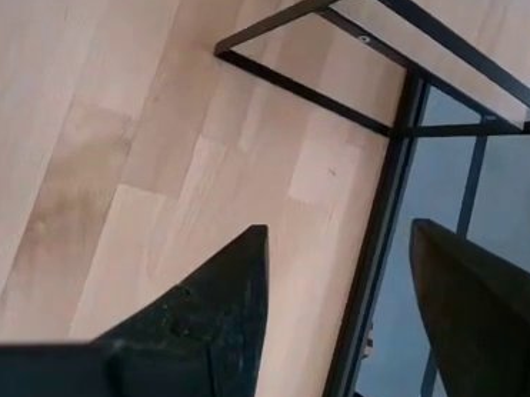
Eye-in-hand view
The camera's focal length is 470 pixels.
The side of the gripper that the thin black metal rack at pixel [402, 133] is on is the right.
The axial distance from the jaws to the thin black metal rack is 35.4 cm.
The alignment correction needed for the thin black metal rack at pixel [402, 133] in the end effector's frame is 10.1 cm to the right and 7.5 cm down.
